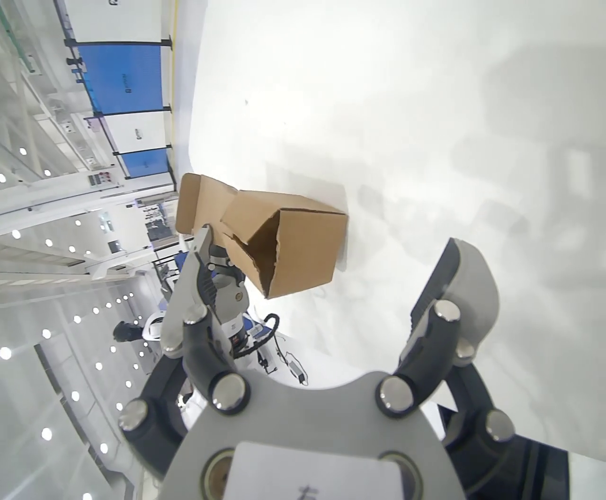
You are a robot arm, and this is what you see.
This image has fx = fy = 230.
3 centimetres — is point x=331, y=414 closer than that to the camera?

No

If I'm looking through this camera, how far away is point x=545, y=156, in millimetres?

~106 millimetres

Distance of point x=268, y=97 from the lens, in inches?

~11.1 inches

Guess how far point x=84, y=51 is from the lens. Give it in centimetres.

~242.0 centimetres

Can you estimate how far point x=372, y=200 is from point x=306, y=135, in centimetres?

~10.7 centimetres

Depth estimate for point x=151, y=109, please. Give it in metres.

~3.682 metres

